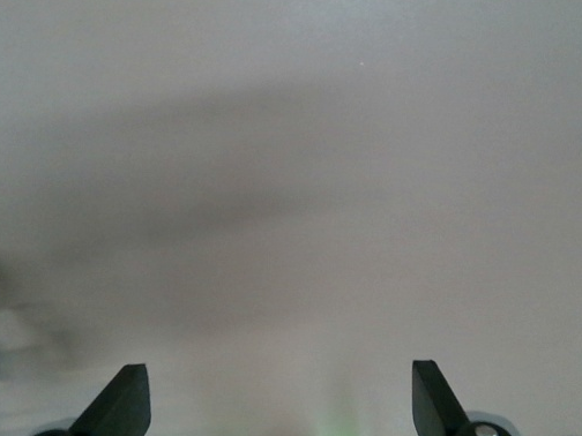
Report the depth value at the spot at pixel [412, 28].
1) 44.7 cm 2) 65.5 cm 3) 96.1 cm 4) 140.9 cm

1) 44.7 cm

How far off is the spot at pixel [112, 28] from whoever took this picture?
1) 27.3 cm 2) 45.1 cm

2) 45.1 cm

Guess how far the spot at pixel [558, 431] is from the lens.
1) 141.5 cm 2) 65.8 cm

2) 65.8 cm

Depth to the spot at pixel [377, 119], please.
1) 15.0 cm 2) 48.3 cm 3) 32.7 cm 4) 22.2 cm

2) 48.3 cm

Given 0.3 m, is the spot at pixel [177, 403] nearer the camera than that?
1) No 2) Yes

1) No

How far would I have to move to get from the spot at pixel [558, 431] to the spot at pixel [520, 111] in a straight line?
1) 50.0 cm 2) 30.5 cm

1) 50.0 cm

